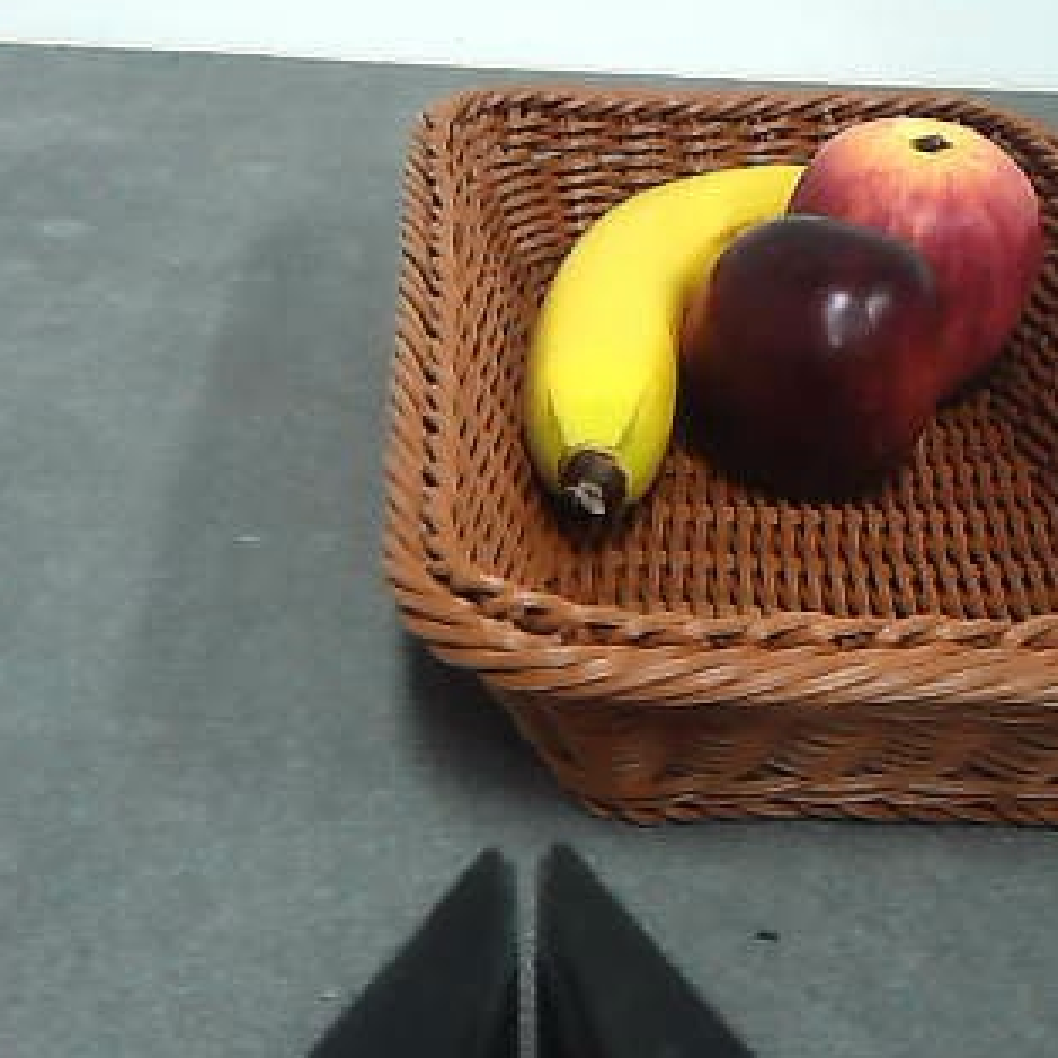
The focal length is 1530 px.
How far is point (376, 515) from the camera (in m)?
0.390
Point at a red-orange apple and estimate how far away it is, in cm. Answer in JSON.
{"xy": [927, 184], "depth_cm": 39.3}
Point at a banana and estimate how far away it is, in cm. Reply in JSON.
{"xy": [633, 268], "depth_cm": 39.7}
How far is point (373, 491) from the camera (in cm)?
39.9
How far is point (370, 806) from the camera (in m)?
0.301
